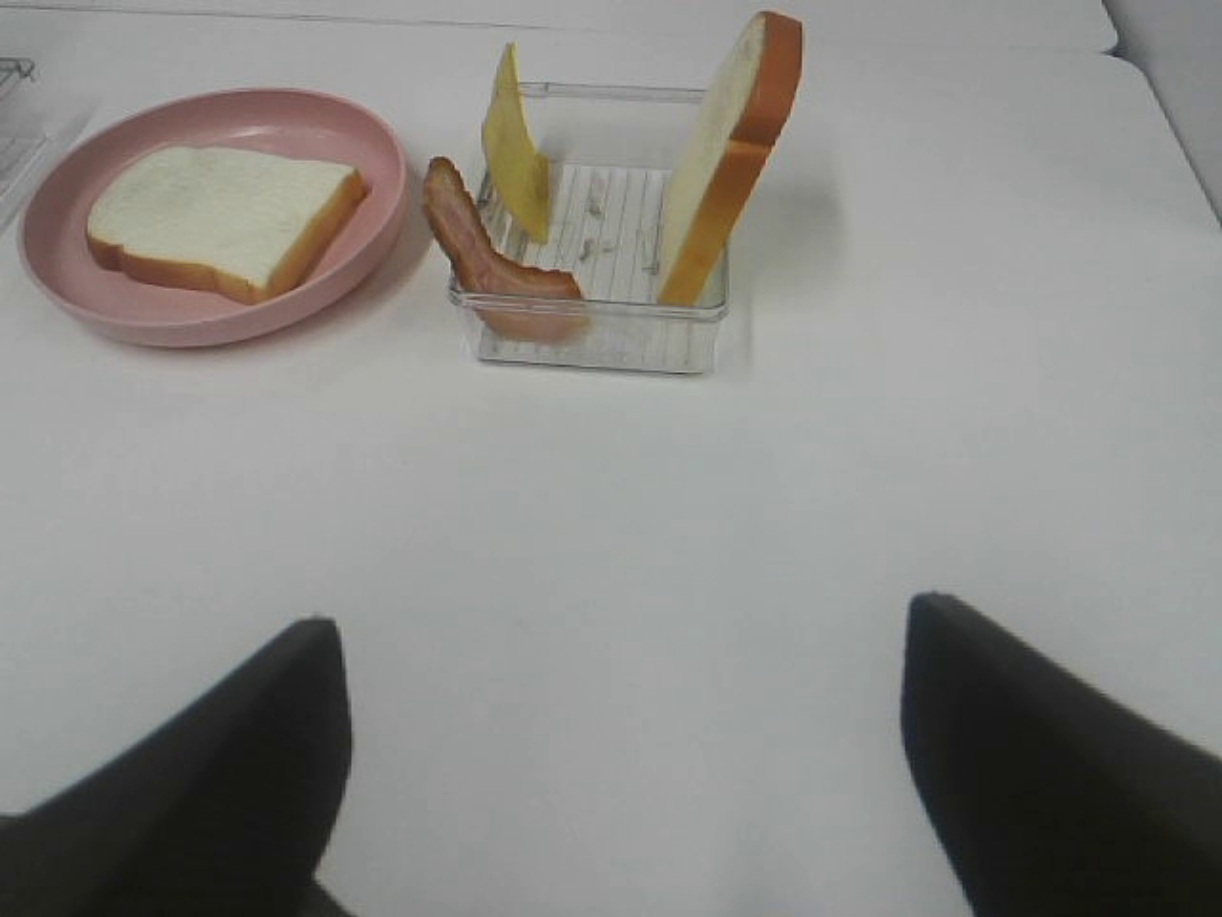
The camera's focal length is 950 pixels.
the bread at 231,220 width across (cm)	13.6
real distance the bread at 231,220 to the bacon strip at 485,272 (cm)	15.9
